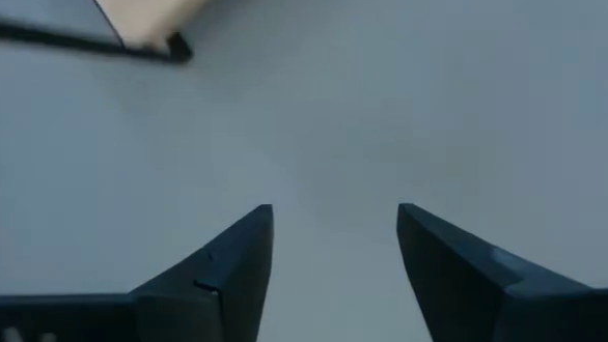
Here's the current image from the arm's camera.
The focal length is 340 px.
Please tell me the depth of point (405, 222) as seen from the camera.
A. 0.104 metres
B. 0.164 metres
A.
depth from camera for point (482, 154)
A. 0.367 metres
B. 0.255 metres
C. 0.177 metres
D. 0.123 metres
C.
What's the length of the vector from point (482, 154) to point (405, 222)?
A. 0.100 metres
B. 0.196 metres
A.
How far away does point (51, 4) sit from the point where this was shot?
A. 0.229 metres
B. 0.694 metres
C. 0.332 metres
D. 0.480 metres
A.
Of point (125, 244) and point (554, 266), which is a longer way from the camera?
A. point (554, 266)
B. point (125, 244)
B.
